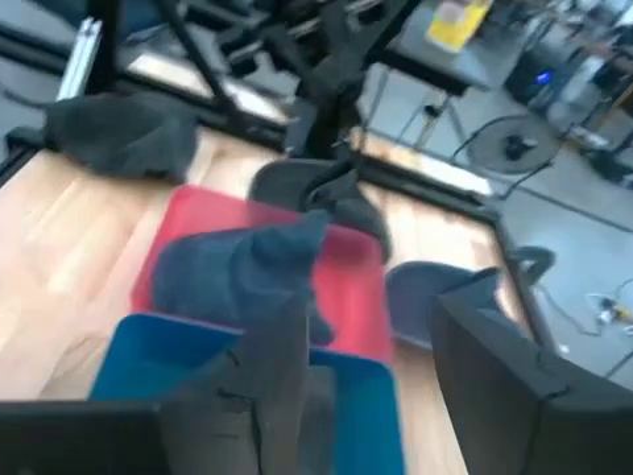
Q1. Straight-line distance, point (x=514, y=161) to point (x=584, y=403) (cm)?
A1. approximately 316.3 cm

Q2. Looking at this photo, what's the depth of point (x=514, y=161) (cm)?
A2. approximately 287.3 cm

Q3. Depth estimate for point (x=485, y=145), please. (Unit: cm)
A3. approximately 293.6 cm

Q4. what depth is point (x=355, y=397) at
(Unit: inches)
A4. approximately 16.9 in

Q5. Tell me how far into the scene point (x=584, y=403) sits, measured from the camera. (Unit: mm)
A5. approximately 56 mm

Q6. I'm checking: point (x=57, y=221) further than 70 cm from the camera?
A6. no

